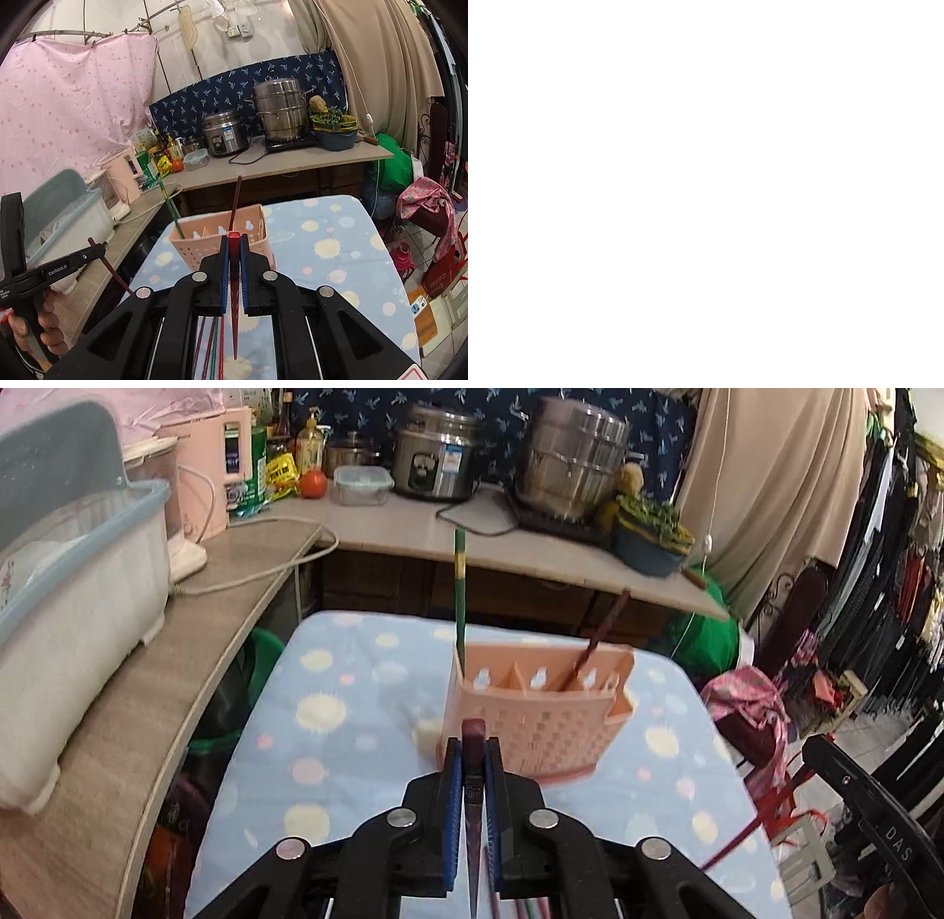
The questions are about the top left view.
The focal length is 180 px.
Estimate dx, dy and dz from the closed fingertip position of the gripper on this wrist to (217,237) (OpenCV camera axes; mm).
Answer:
(-32, 32, 174)

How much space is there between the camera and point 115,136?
91.2 cm

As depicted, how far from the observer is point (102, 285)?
361mm

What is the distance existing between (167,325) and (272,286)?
4.6cm

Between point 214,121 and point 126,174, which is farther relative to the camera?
point 214,121

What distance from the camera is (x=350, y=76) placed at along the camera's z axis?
30.24 inches

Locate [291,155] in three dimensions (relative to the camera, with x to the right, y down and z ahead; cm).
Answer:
(26.6, -19.1, 81.9)

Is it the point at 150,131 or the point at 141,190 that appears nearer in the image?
the point at 141,190

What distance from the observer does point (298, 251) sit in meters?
0.391

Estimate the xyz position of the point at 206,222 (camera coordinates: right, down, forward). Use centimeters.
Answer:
(-5.8, 5.4, 37.1)

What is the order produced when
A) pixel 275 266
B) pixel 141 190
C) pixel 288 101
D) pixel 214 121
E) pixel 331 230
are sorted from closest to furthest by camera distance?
1. pixel 275 266
2. pixel 331 230
3. pixel 288 101
4. pixel 141 190
5. pixel 214 121

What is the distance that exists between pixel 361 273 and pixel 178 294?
37.1cm

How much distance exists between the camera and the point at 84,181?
1.730 feet

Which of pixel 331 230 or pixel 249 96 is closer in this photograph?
pixel 331 230

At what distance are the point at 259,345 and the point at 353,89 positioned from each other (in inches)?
51.02

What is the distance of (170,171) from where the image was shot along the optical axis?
108.9 cm

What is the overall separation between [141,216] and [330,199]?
0.677 meters

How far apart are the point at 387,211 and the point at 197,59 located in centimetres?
169.0

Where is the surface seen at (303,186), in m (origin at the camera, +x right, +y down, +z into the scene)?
(0.344, -0.051, 0.869)

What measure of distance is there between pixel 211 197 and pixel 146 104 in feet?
3.072

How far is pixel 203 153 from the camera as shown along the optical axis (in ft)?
3.357

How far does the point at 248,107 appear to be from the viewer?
114.4 centimetres

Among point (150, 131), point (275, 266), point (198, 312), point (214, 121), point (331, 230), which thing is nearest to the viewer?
point (198, 312)

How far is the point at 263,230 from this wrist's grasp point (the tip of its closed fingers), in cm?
22.9

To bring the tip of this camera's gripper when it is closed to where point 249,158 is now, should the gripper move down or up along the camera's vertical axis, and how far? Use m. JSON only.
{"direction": "up", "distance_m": 0.237}

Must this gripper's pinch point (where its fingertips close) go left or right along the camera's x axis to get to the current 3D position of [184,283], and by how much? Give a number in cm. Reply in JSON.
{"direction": "left", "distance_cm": 2.3}

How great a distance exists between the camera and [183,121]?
1.268 m
